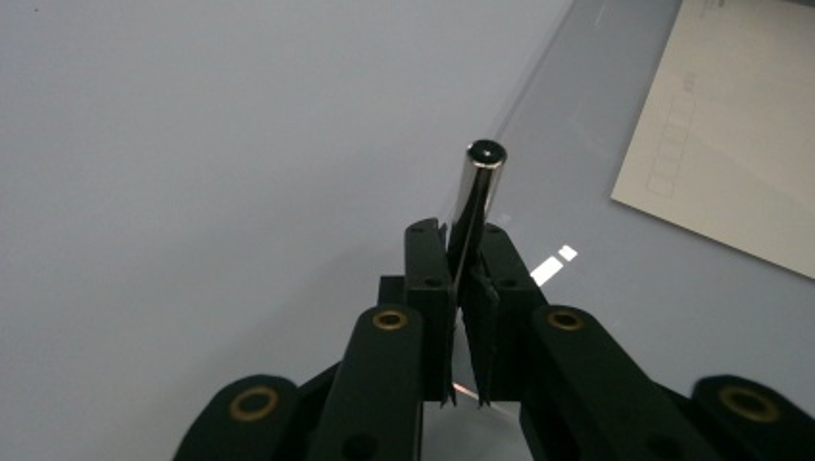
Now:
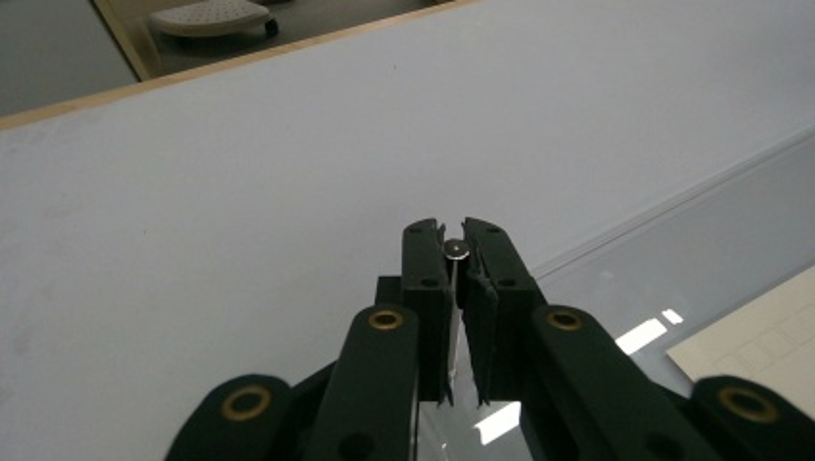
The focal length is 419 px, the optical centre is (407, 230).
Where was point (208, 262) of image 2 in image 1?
out of view
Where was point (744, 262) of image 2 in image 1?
[349, 214]
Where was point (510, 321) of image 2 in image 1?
on the gripper
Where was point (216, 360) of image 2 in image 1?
out of view
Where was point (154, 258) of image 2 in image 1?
out of view
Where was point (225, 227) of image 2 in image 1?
out of view
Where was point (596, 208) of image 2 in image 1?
[205, 169]
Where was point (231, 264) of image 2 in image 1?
out of view
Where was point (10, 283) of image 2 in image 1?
out of view
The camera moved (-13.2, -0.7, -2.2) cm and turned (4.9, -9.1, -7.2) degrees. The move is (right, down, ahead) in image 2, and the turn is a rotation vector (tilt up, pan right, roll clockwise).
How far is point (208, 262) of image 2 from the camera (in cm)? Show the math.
Match in image 1: out of view, so can't triangulate
Estimated depth ≈ 17.9 cm
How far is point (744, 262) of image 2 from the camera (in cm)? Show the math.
Match in image 1: (349, 214)
Lens distortion: small
Without the rotation = (349, 214) rotated by (-4.9, 9.1, 7.2) degrees = (416, 247)
Disparity in x = 416 - 744 = -328 px
Pixels from centre = 416 - 407 = 9 px
Depth = (focal length × move right - pixels from centre × move ahead) / disparity = (419 × (-13.2) - 9 × (-2.2)) / (-328) = (-5530.8 - (-19.8)) / (-328) = -5511 / (-328) = 16.8 cm
